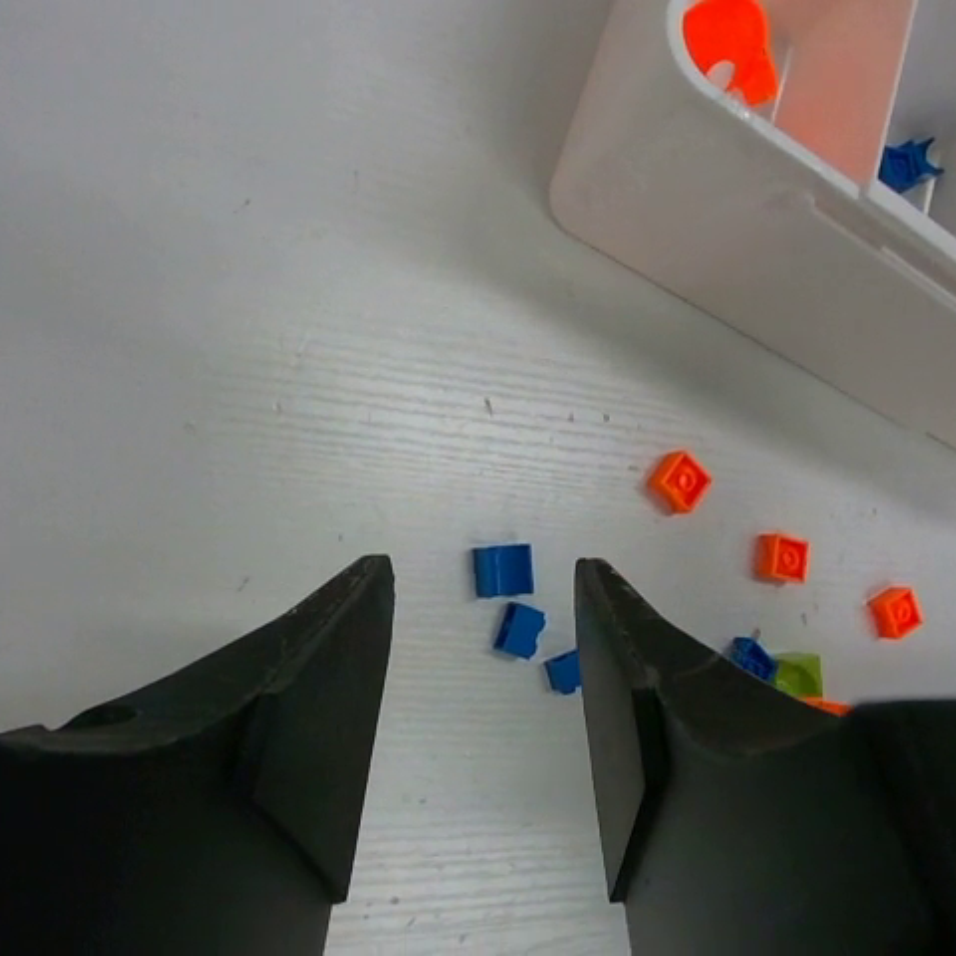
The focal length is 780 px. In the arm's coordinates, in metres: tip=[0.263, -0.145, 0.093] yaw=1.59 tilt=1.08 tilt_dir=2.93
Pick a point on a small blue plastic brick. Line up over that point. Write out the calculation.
Small blue plastic brick: pixel (504, 568)
Where the gripper would land: (382, 584)
Gap right in the image ≈ 0.037 m
Gap up in the image ≈ 0.005 m
Image right, in the arm's axes = (cos(yaw), sin(yaw)) = (cos(1.59), sin(1.59)) = (-0.019, 1.000)
Image up, in the arm's axes = (-sin(yaw), cos(yaw)) = (-1.000, -0.019)
Move = gap right · image right + gap up · image up = 0.037 · (-0.019, 1.000) + 0.005 · (-1.000, -0.019) = (-0.006, 0.037) m
Target = tip + move = (0.263, -0.145) + (-0.006, 0.037) = (0.257, -0.108) m
Distance to move = √((-0.006)² + 0.037²) = 0.037 m
Lined up already (within 0.02 m)? 0.037 ≥ 0.02, so no
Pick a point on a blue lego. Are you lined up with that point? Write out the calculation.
Blue lego: pixel (522, 622)
Where the gripper would land: (382, 584)
Gap right in the image ≈ 0.043 m
Gap up in the image ≈ -0.012 m
Image right, in the arm's axes = (cos(yaw), sin(yaw)) = (cos(1.59), sin(1.59)) = (-0.019, 1.000)
Image up, in the arm's axes = (-sin(yaw), cos(yaw)) = (-1.000, -0.019)
Move = gap right · image right + gap up · image up = 0.043 · (-0.019, 1.000) + (-0.012) · (-1.000, -0.019) = (0.011, 0.043) m
Target = tip + move = (0.263, -0.145) + (0.011, 0.043) = (0.274, -0.102) m
Distance to move = √(0.011² + 0.043²) = 0.044 m
Lined up (within 0.02 m)? 0.044 ≥ 0.02, so no
